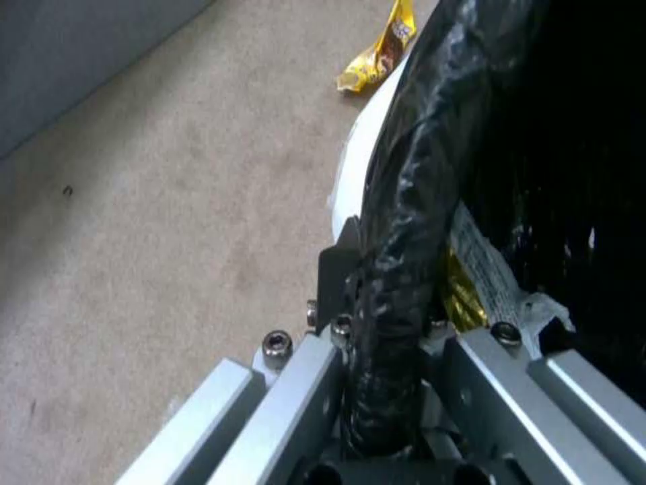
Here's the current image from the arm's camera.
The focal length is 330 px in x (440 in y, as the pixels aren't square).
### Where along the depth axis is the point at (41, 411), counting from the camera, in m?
About 0.439 metres from the camera.

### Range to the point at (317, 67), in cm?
60.5 centimetres from the camera.

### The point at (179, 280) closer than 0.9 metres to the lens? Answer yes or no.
yes

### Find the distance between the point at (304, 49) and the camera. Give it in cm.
Approximately 62.4 centimetres.

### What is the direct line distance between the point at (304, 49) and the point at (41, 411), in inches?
Straight line: 23.5 inches.

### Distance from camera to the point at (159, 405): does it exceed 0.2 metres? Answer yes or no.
yes

